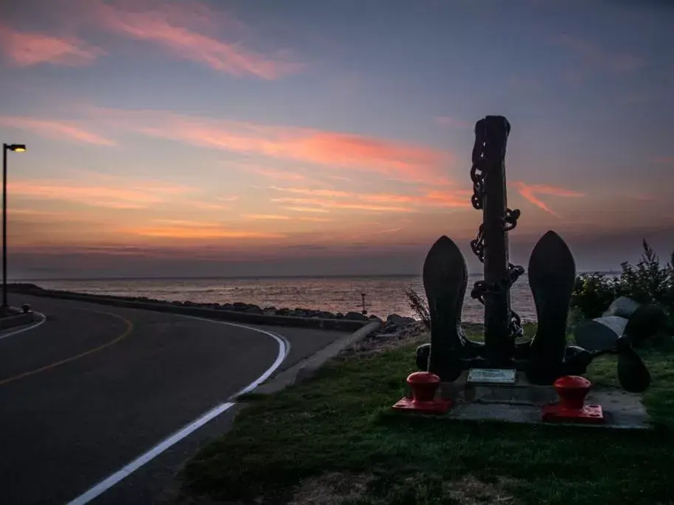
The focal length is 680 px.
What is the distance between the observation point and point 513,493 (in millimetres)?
4666

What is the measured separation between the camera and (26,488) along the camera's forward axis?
17.4 ft

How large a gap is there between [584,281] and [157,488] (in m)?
12.8

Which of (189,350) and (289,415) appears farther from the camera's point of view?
(189,350)

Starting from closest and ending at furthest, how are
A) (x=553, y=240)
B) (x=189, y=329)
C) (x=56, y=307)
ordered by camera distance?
(x=553, y=240) → (x=189, y=329) → (x=56, y=307)

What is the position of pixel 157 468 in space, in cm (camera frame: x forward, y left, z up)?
(578, 153, -184)

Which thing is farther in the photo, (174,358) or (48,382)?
(174,358)

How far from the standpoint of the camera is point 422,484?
4.86 metres

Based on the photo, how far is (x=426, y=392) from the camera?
6.93 metres

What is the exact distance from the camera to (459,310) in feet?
24.7

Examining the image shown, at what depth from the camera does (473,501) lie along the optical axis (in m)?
4.55

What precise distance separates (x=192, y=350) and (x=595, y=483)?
1069cm

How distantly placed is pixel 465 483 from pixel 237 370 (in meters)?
6.97

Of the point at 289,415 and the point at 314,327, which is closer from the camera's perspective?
the point at 289,415

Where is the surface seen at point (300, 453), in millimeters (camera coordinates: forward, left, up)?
(5741, 307, -1709)

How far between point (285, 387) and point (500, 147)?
4.20 meters

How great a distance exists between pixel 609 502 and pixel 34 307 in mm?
29840

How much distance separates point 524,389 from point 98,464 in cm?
421

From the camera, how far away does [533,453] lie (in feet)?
17.9

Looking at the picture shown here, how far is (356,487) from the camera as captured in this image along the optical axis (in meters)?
4.91

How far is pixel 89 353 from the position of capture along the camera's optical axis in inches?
544

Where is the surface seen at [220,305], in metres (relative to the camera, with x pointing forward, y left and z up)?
(33.77, 5.83, -2.66)

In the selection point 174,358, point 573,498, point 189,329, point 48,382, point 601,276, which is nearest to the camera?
point 573,498
